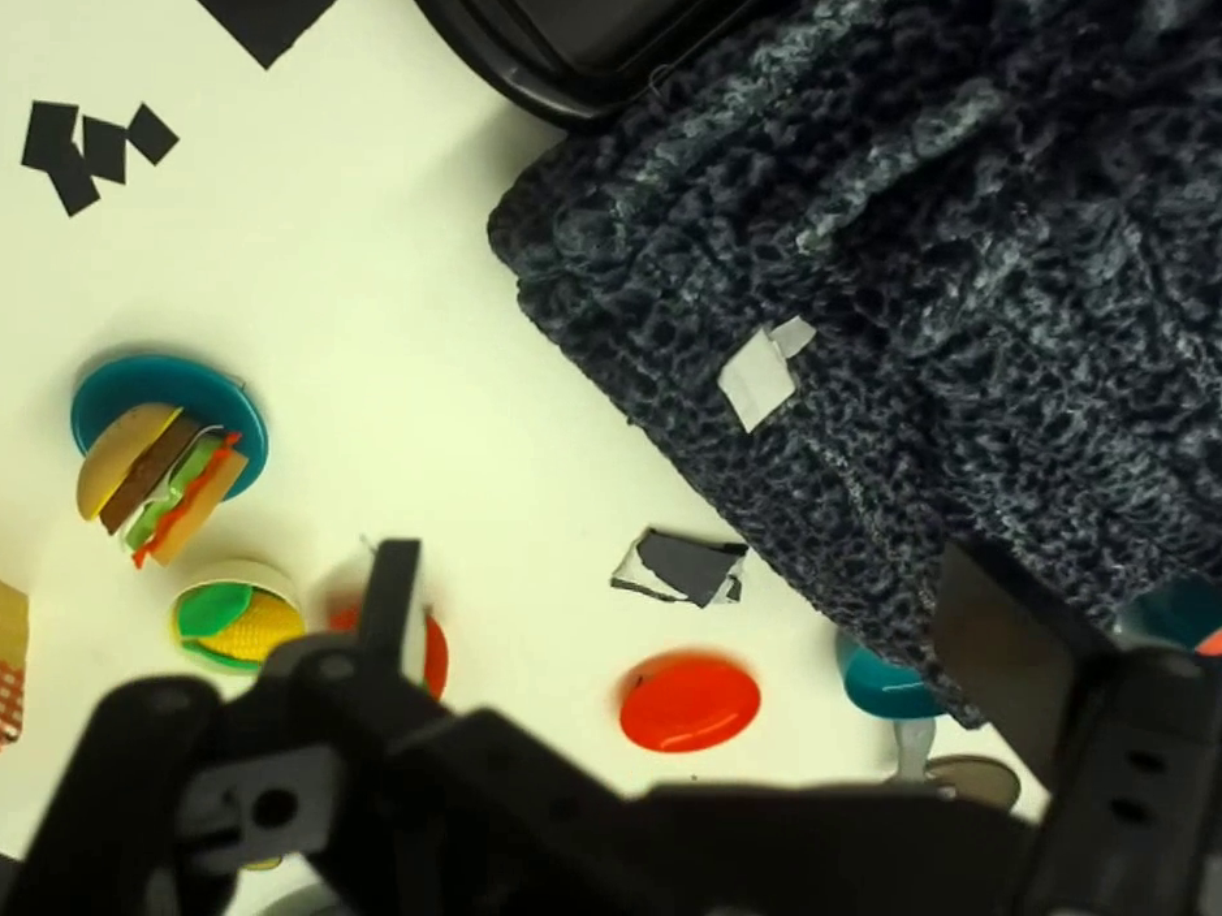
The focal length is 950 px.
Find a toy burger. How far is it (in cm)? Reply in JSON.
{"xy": [165, 462], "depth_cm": 48.6}
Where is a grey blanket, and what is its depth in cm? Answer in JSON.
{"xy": [975, 169], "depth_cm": 32.9}
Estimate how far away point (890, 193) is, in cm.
36.0
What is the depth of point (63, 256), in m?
0.45
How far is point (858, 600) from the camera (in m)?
0.49
